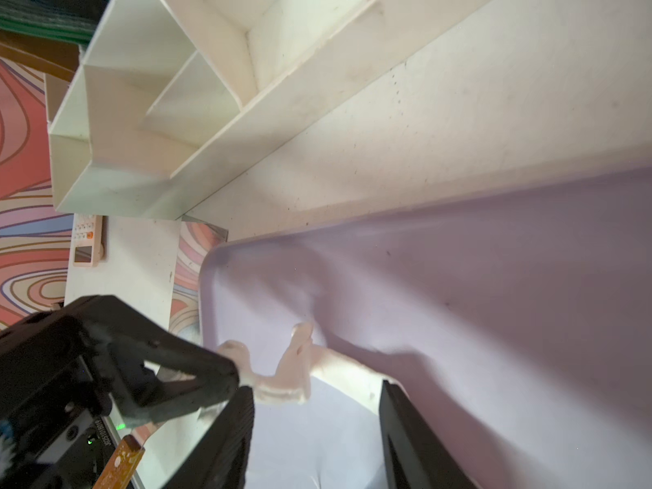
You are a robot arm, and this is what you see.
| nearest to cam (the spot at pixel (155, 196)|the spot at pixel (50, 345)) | The spot at pixel (50, 345). |
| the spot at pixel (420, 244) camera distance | 14 cm. |
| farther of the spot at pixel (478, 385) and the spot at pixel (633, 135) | The spot at pixel (478, 385). |
